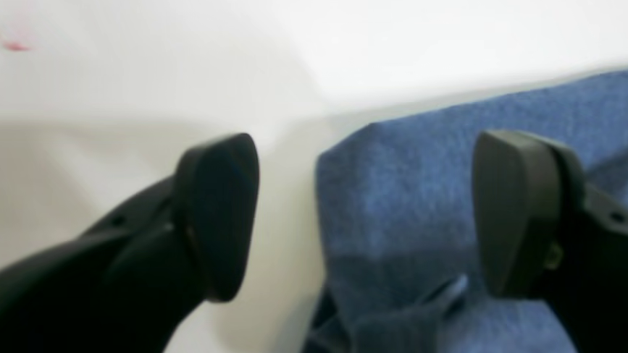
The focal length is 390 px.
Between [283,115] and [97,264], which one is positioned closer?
[97,264]

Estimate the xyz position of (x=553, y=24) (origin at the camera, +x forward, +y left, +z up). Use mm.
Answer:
(182, -120, 77)

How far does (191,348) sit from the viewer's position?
0.178 meters

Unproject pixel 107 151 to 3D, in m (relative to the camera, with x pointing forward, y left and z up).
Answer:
(0.174, 0.082, 0.010)

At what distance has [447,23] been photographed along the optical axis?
0.594 feet

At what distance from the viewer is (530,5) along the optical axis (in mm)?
182

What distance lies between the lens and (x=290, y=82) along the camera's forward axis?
0.587ft

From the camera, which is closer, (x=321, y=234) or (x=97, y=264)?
(x=97, y=264)

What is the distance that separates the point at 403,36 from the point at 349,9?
0.027 metres

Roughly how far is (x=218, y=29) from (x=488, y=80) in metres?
0.126

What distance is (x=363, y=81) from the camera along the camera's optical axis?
0.180 meters

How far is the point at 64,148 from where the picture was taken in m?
0.174

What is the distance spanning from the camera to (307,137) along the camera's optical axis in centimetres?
18.0

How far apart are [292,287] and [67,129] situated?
112 mm

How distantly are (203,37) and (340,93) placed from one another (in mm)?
62

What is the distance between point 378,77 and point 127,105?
10.7 centimetres

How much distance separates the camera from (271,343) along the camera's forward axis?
180 millimetres

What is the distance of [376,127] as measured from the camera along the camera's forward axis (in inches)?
6.76

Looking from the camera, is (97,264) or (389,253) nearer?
(97,264)

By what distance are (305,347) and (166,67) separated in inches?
5.26

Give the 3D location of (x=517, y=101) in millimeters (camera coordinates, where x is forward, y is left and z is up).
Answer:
(170, -94, 35)
